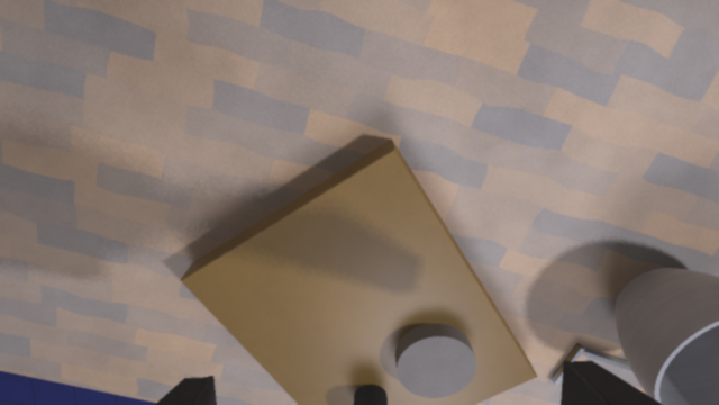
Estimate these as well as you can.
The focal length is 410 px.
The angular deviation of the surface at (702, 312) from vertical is 2°.
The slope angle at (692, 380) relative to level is 78°.
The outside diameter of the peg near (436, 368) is 1.3 in.
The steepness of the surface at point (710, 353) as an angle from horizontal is 73°.
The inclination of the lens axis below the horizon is 68°.
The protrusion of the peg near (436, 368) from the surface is 0.3 in.
